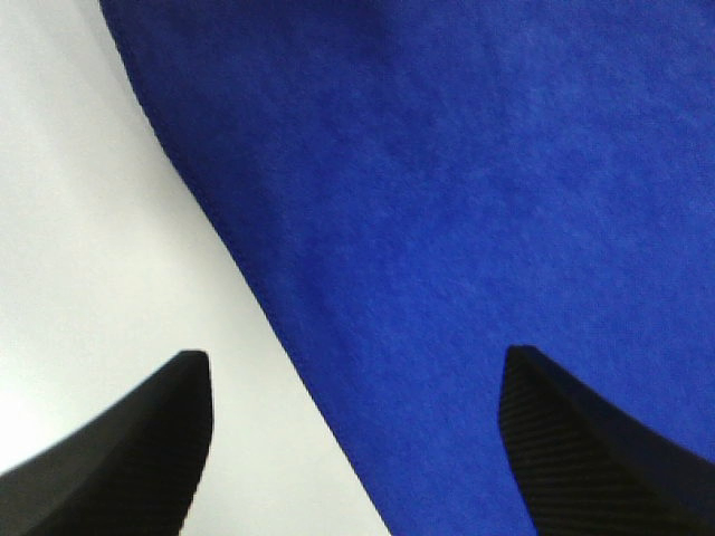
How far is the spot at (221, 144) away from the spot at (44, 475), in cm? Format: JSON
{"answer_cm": 15.5}
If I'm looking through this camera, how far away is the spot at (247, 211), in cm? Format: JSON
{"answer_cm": 22.1}
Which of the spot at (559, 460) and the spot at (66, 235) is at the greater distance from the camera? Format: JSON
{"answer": "spot at (66, 235)"}
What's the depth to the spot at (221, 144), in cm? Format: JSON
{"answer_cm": 21.1}
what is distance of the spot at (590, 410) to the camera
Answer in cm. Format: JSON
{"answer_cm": 9.0}
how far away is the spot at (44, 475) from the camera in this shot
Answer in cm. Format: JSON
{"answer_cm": 7.2}
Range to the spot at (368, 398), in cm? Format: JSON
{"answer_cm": 25.8}
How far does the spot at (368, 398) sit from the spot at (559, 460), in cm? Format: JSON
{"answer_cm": 17.0}
